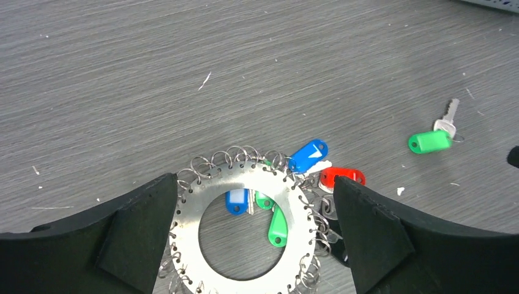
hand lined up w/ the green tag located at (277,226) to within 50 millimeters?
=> no
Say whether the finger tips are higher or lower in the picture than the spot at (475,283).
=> The finger tips are higher in the picture.
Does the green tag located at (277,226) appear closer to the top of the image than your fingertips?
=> No.
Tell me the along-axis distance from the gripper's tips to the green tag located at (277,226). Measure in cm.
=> 2.4 centimeters ahead.
